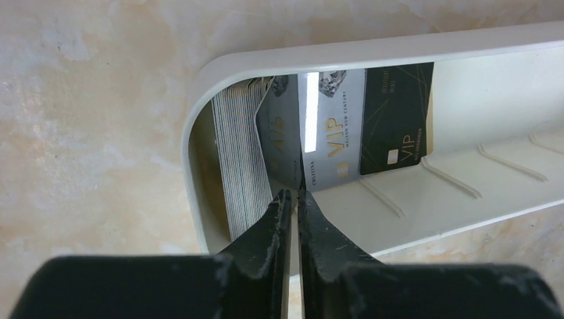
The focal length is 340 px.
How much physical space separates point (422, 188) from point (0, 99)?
0.25 meters

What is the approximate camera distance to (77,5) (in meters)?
0.17

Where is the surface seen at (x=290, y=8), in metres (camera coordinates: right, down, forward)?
(0.005, -0.087, 0.193)

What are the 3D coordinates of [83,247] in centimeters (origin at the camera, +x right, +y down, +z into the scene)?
(-12.5, 5.5, 21.7)

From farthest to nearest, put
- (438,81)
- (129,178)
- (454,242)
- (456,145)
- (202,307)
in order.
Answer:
(454,242), (456,145), (438,81), (129,178), (202,307)

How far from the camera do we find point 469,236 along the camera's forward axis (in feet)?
1.02

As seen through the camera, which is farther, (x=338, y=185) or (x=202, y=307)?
(x=338, y=185)

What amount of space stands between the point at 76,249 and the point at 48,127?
0.08 meters

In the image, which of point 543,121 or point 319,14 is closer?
point 319,14

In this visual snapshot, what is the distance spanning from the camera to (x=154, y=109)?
196 millimetres

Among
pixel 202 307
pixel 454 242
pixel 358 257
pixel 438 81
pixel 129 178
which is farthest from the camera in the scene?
pixel 454 242

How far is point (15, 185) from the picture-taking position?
192mm

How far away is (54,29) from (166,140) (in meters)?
0.08

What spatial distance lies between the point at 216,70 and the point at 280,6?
0.231 ft

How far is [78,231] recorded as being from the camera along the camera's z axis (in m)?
0.21

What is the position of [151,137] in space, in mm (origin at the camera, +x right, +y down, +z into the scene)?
(-77, -13, 201)

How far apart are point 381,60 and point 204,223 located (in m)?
0.10

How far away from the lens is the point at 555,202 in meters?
0.20

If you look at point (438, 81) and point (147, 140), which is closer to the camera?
point (147, 140)

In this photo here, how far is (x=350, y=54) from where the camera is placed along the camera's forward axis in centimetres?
15.1

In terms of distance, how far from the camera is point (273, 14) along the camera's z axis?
0.630ft

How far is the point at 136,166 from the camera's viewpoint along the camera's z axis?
205 millimetres

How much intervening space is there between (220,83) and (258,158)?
0.05 metres
